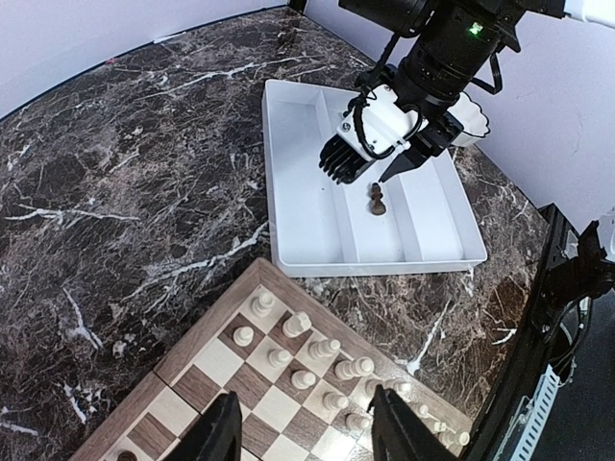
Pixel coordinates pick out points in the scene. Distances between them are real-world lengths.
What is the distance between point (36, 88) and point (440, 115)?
0.541 m

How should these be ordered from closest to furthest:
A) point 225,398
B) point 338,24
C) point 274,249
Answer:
1. point 225,398
2. point 274,249
3. point 338,24

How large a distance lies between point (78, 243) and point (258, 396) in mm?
230

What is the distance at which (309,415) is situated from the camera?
248 millimetres

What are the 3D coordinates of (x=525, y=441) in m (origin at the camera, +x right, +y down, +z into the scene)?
(0.292, 0.270, 0.295)

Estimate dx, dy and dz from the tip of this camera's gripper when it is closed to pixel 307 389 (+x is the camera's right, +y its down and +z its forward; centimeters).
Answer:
(0.5, 8.0, 16.6)

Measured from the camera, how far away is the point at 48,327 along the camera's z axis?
0.240 metres

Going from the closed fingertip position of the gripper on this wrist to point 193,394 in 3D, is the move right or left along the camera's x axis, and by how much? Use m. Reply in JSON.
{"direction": "left", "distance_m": 0.087}

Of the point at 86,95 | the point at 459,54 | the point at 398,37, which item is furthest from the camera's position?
the point at 86,95

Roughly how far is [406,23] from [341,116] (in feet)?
0.826

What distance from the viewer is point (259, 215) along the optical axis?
353 mm

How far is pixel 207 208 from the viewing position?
13.39 inches

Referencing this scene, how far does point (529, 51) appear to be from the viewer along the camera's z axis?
0.417m

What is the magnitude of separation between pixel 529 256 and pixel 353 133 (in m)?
0.407

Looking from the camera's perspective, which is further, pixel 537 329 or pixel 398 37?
pixel 537 329

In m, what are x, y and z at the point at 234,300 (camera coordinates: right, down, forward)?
(-0.056, 0.059, 0.280)

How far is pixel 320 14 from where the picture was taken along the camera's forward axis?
2.146ft

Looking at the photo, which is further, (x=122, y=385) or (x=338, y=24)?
(x=338, y=24)

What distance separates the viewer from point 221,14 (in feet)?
1.779

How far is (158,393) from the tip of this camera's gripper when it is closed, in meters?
0.191

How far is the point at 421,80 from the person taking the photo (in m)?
0.237

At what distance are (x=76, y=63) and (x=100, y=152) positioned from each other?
0.673 feet

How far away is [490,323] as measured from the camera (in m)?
0.366

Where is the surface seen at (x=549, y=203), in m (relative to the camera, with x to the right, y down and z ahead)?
(0.520, -0.060, 0.548)

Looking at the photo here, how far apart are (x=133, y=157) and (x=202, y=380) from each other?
0.260 metres

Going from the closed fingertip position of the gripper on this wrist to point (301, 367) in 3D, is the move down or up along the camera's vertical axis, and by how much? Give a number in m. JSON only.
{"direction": "down", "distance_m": 0.062}

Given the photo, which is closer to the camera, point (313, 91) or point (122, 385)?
point (122, 385)
